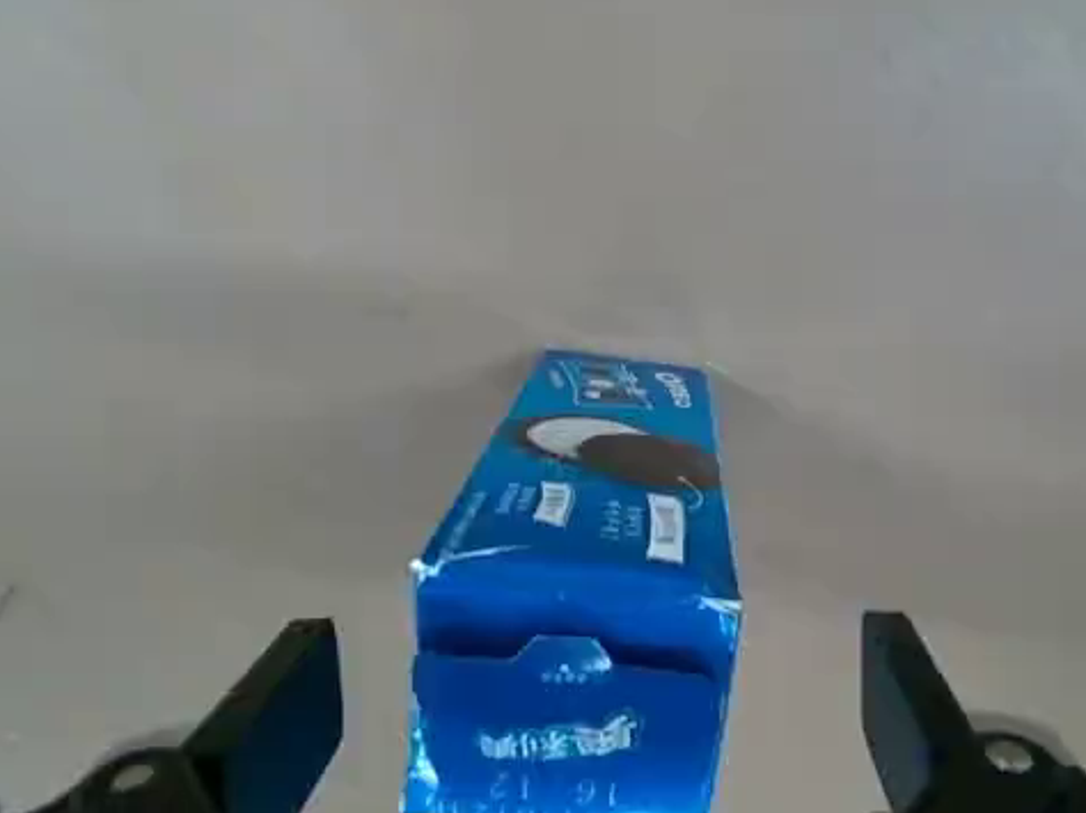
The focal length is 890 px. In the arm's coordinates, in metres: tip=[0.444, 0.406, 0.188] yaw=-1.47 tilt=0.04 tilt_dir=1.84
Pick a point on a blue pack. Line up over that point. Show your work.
Blue pack: pixel (576, 575)
Where the gripper would land: (612, 610)
Gap right in the image ≈ -0.006 m
Gap up in the image ≈ 0.006 m
Image right, in the arm's axes = (cos(yaw), sin(yaw)) = (cos(-1.47), sin(-1.47)) = (0.101, -0.995)
Image up, in the arm's axes = (-sin(yaw), cos(yaw)) = (0.995, 0.101)
Move = gap right × image right + gap up × image up = -0.006 × (0.101, -0.995) + 0.006 × (0.995, 0.101) = (0.005, 0.007) m
Goal = tip + move = (0.444, 0.406) + (0.005, 0.007) = (0.449, 0.413) m
Distance to move = √(0.005² + 0.007²) = 0.009 m
Already lined up (within 0.02 m)? 0.009 < 0.02, so yes
